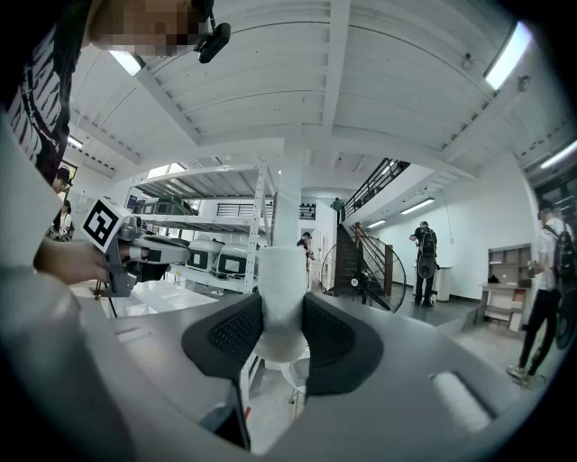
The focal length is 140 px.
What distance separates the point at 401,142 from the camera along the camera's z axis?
4.481 feet

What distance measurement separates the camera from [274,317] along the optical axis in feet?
0.307

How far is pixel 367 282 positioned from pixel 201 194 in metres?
2.061

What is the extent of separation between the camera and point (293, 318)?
9.4 cm

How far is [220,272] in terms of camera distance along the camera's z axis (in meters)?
0.945

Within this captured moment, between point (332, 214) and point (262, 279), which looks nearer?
point (262, 279)

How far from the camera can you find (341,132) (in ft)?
4.835

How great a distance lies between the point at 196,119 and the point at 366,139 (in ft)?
7.589

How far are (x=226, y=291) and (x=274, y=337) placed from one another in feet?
10.272

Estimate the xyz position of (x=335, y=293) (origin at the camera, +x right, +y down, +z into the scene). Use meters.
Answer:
(0.459, 0.624, 1.182)

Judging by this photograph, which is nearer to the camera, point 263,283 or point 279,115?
point 263,283

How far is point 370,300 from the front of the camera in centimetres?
100.8

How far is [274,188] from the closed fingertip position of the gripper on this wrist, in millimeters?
1366

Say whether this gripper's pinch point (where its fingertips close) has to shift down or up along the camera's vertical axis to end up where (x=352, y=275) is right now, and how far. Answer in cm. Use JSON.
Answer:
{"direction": "down", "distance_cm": 36.2}

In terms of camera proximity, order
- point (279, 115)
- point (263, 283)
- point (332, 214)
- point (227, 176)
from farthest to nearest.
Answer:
point (332, 214)
point (279, 115)
point (227, 176)
point (263, 283)

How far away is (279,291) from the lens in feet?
0.292

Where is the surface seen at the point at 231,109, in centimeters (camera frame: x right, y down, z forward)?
(-70.0, -147.8, 131.0)

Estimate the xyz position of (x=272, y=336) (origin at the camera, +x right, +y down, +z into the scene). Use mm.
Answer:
(-12, 88, 93)

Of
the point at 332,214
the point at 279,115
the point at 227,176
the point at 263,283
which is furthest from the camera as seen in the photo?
the point at 332,214

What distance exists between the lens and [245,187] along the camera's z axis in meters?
1.337

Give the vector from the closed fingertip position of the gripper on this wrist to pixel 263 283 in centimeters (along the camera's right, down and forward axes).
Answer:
(-1.0, -1.3, -1.3)

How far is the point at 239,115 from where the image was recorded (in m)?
1.416

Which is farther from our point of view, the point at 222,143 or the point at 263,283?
the point at 222,143

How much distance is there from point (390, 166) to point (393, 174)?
245 millimetres

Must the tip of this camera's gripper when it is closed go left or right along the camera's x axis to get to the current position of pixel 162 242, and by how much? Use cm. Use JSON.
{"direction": "left", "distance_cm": 23.1}

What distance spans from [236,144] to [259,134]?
1.136 feet

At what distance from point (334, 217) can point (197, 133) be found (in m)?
3.194
